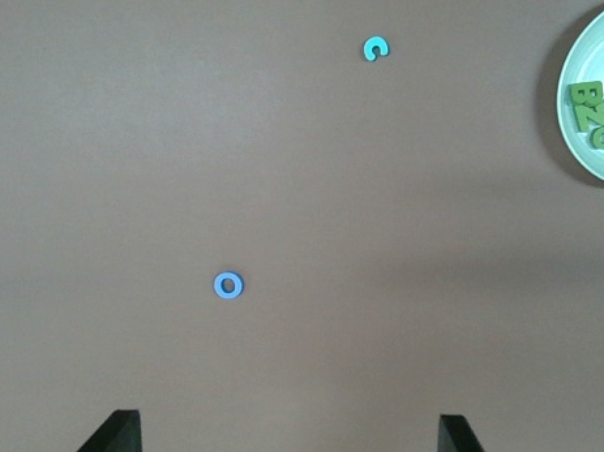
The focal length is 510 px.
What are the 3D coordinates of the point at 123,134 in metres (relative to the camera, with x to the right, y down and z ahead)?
(-0.200, -0.102, 0.578)

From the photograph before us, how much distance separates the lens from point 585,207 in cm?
55.4

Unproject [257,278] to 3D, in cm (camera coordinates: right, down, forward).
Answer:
(-5.2, 6.2, 59.6)

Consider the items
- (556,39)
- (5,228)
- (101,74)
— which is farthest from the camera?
(5,228)

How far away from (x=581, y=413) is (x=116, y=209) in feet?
2.007

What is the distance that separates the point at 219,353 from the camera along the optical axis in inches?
24.29

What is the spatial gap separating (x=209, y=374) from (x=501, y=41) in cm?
50.8

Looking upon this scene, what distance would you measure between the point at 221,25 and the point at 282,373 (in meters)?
0.405

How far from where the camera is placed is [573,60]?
51.1 cm

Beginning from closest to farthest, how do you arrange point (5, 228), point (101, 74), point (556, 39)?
point (556, 39)
point (101, 74)
point (5, 228)

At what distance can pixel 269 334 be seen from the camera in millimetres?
608

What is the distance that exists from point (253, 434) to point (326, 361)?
0.453 ft

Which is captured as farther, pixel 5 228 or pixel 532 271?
pixel 5 228

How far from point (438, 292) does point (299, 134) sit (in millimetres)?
242

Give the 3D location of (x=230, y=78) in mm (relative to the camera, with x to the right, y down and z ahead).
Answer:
(-77, -160, 560)

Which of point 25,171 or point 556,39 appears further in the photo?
point 25,171

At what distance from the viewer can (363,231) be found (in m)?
0.577

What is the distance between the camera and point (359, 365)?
60.6 centimetres

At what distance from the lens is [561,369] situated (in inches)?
23.15

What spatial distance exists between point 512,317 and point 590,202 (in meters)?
0.156

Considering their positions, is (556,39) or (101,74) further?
(101,74)

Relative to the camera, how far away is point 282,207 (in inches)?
22.83

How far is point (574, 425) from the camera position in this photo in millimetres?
599
